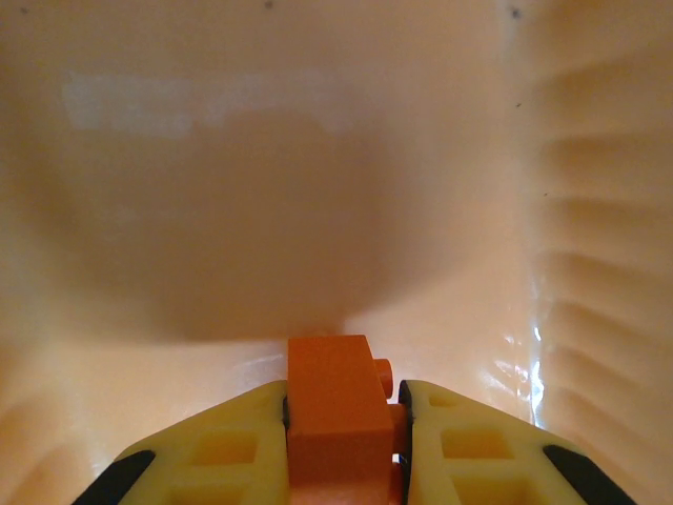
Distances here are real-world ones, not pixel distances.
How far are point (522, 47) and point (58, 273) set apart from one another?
0.406 feet

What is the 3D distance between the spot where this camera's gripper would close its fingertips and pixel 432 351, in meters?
0.037

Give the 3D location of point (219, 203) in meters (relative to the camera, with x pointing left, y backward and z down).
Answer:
(0.029, -0.098, -0.012)

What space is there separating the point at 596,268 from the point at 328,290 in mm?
71

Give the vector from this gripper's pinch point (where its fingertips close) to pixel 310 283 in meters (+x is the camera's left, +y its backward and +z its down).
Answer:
(0.009, -0.014, -0.026)

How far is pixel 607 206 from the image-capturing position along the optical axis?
0.099 metres

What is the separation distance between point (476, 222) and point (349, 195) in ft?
0.120

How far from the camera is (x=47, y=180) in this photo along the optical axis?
0.090 m

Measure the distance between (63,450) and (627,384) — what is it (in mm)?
149

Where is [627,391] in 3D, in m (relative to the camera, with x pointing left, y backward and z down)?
(-0.078, -0.110, 0.038)

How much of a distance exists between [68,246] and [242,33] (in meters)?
0.063

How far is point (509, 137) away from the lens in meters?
0.107

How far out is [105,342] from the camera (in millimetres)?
101

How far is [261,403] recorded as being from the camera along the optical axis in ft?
0.264

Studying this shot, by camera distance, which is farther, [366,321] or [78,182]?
[366,321]

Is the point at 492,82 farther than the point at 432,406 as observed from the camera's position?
Yes

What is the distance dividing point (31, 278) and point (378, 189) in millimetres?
85

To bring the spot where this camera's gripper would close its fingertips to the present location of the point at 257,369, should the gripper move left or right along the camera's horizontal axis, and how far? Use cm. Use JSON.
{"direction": "left", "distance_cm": 2.4}

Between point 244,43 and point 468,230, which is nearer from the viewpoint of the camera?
point 244,43

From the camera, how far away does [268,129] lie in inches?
3.78

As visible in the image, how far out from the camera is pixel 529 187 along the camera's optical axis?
0.111 metres

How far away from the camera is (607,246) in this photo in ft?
0.338

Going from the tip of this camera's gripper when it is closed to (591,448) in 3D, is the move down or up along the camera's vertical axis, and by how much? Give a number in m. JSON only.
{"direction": "down", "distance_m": 0.026}

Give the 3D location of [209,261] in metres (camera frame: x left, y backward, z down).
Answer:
(0.032, -0.101, 0.002)

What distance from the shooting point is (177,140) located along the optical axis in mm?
93
